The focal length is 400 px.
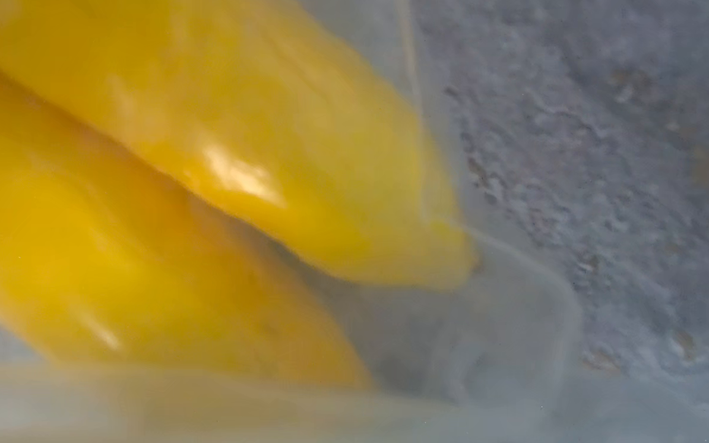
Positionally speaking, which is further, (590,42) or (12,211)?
(590,42)

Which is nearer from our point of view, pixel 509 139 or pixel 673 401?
pixel 509 139

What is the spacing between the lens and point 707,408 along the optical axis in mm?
113

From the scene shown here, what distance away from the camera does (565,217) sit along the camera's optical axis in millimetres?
94

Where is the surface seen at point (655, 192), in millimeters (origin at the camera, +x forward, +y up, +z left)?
(94, 6, -65)

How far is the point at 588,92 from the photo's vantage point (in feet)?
0.282

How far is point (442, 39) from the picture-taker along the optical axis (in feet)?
0.265

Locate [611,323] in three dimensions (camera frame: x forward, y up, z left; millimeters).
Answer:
(104, -22, -61)

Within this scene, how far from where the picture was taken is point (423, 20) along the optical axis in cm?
7.9

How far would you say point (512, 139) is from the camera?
88mm

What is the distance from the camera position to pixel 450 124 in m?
0.086

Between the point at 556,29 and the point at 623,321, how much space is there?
0.218 feet

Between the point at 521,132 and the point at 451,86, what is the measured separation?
0.018 m

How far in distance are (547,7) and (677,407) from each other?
0.097 meters

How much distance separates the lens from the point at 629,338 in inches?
4.14

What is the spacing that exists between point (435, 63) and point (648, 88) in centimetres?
4.4

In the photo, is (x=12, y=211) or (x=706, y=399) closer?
(x=12, y=211)

